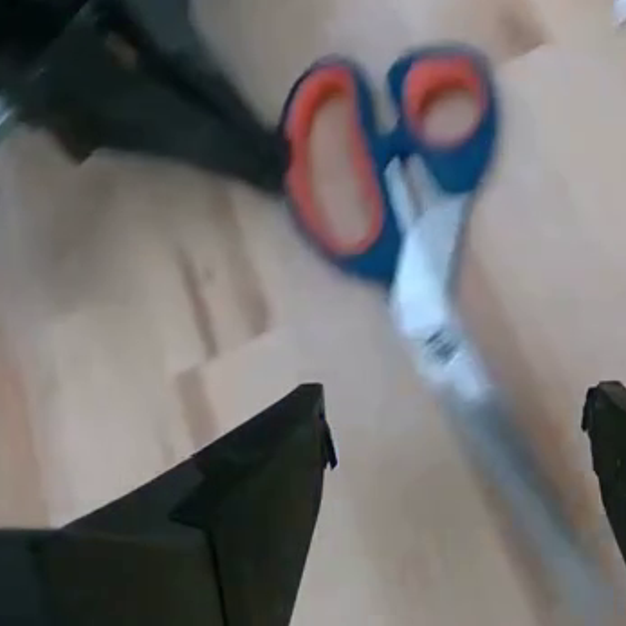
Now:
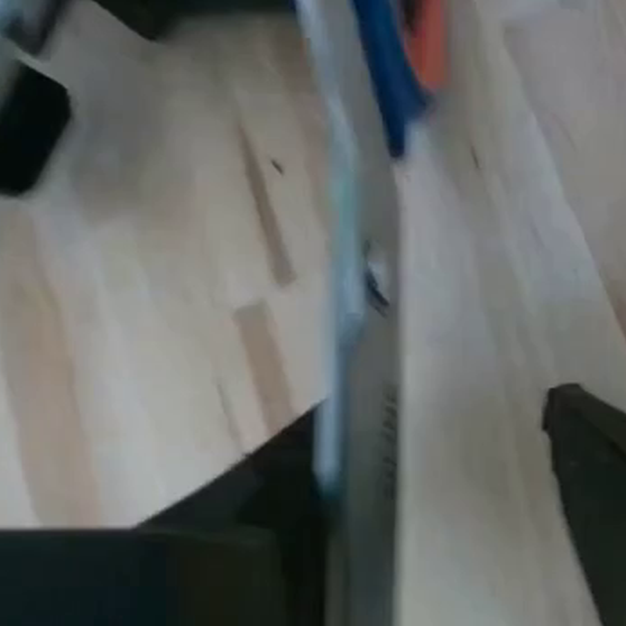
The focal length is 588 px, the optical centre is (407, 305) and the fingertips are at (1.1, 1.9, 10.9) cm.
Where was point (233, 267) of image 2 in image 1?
[171, 341]
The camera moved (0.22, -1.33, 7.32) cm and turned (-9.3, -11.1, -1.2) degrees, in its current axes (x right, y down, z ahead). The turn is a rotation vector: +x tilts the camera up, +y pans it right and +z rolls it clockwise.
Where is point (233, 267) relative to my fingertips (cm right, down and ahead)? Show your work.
Match in image 1: (171, 341)
Lens distortion: small
Corrected for the turn = (171, 341) rotated by (9.3, 11.1, 1.2) degrees = (295, 242)
Shift in x = 295 − 233 = 62 px
Pixels from centre = 295 − 407 = -112 px
Depth = (focal length × move right − pixels from centre × move ahead) ÷ shift = (588 × 0.22 − (-112) × 7.32) ÷ 62 = (129.36 − (-819.84)) ÷ 62 = 949.2 ÷ 62 = 15.3 cm
Right of the camera = (x − centre x) × depth ÷ focal length = (233 − 407) × 15.3 ÷ 588 = -4.5 cm
Down from the camera = (y − centre y) × depth ÷ focal length = (267 − 305) × 15.3 ÷ 588 = -1.0 cm
From the fingertips = (right, down, depth) − fingertips = (-4.5, -1.0, 15.3) − (1.1, 1.9, 10.9) = (-5.6, -2.9, 4.4) cm
If I closed now, would that point be between the fingertips? no
